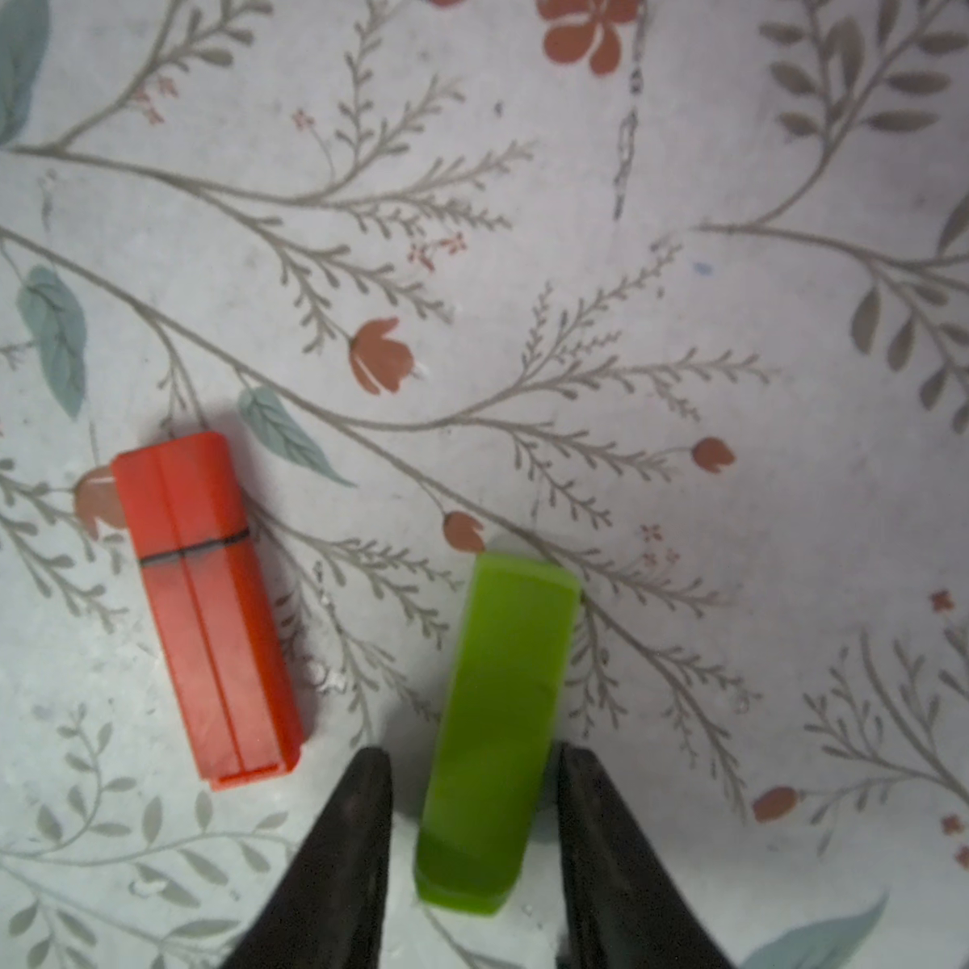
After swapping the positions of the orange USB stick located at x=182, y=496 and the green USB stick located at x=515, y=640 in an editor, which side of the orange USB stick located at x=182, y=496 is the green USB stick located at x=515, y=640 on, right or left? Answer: Left.
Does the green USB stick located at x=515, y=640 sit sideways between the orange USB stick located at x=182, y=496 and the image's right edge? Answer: Yes.
